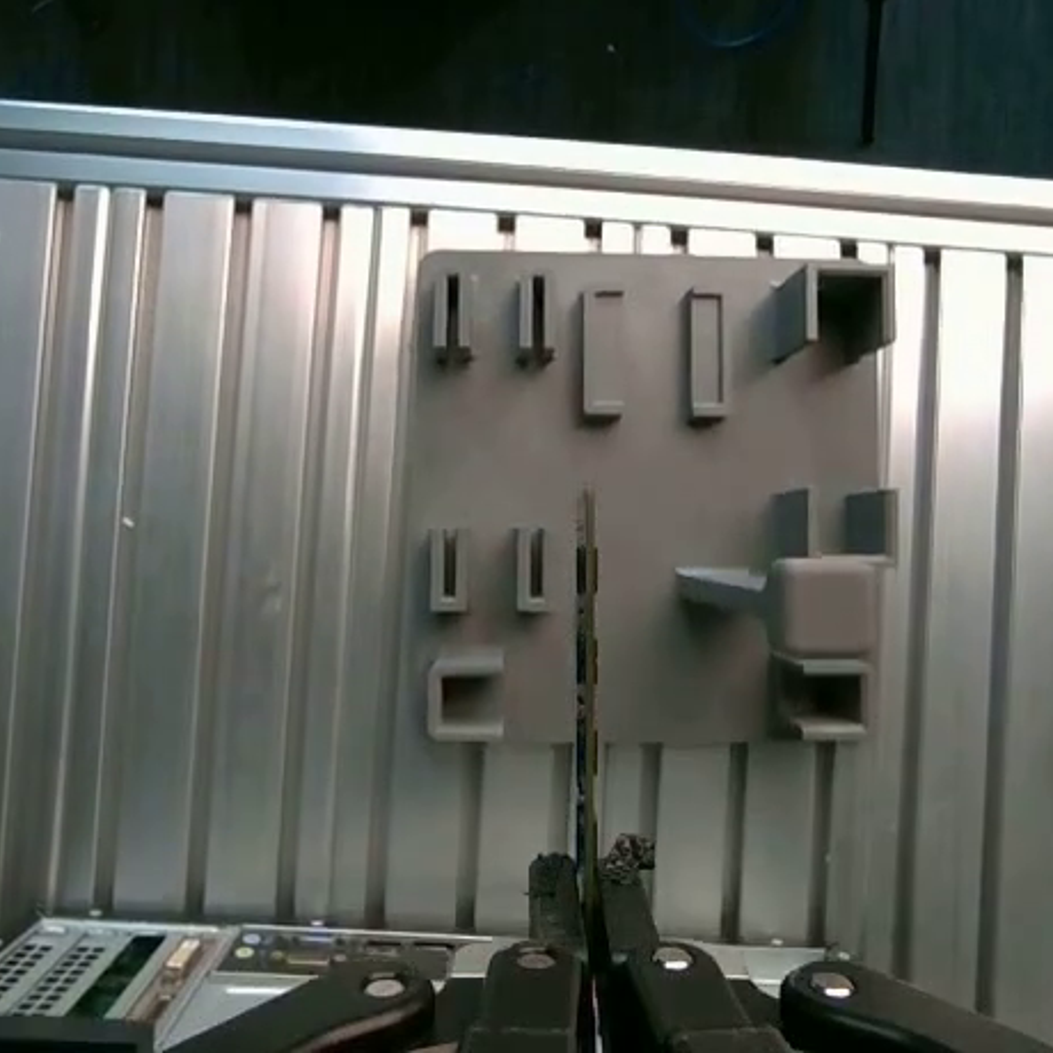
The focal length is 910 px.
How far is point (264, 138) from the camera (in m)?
0.404
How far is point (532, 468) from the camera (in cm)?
40.1
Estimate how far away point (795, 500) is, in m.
0.382
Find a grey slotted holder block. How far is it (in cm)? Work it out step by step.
Pixel: (662, 406)
Edges: (636, 740), (645, 257)
Size in pixels = √((645 − 636)² + (740 − 257)²) = 483 px
Real size ≈ 21.4 cm
Depth = focal length × real size / size in pixels = 910 × 21.4 / 483 = 40.3 cm
